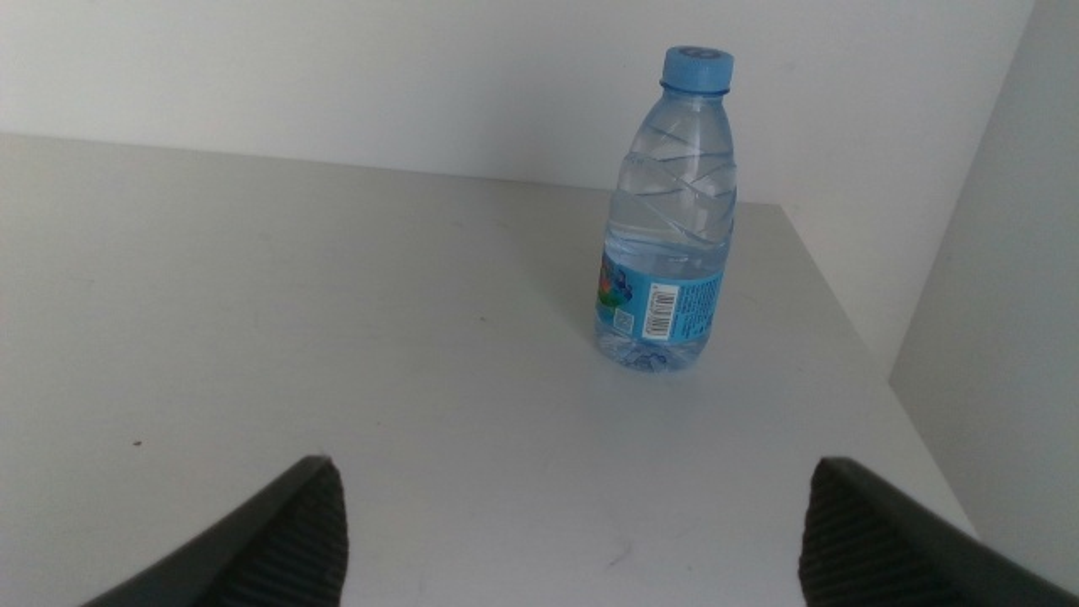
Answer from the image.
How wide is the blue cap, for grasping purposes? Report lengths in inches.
0.8 inches
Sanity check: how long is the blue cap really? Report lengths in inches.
1.2 inches
